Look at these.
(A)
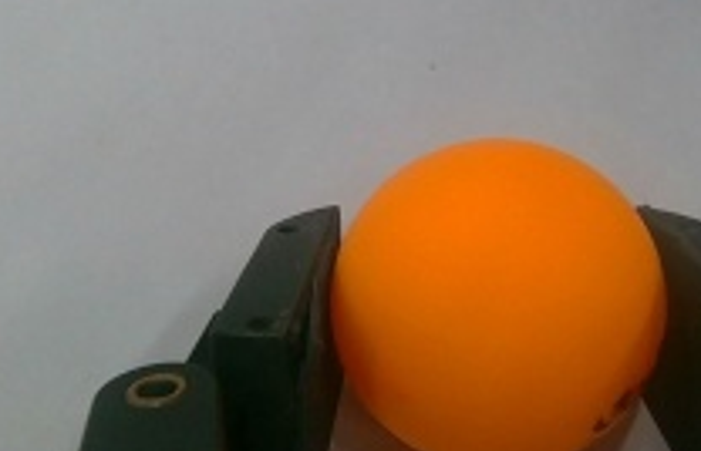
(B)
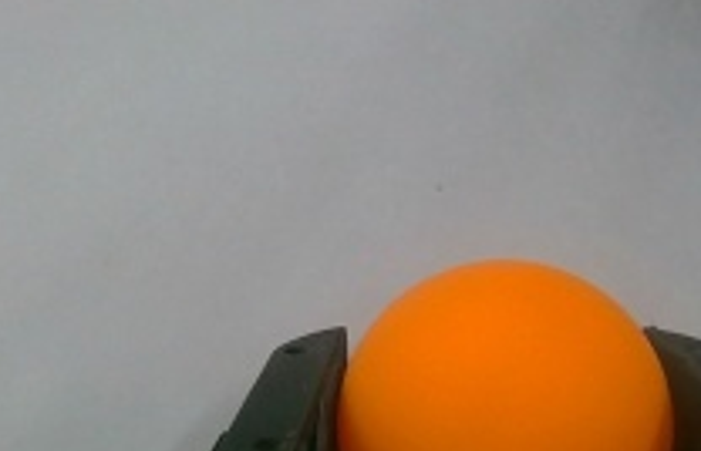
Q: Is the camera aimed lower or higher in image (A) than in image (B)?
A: Lower
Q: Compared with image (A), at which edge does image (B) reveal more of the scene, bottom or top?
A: Top
